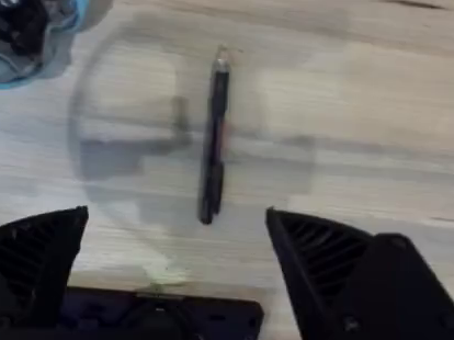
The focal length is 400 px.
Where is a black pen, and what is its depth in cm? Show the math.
Position in the image: (214, 146)
Endpoints: (207, 224), (224, 48)
Apparent size = sqrt((224 - 207)**2 + (224 - 48)**2) = 177 px
Physical size ~ 14.4 cm
Distance = focal length * physical size / apparent size = 400 * 14.4 / 177 = 32.5 cm
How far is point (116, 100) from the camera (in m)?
0.314
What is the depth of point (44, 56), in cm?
25.2
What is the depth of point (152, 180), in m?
0.339
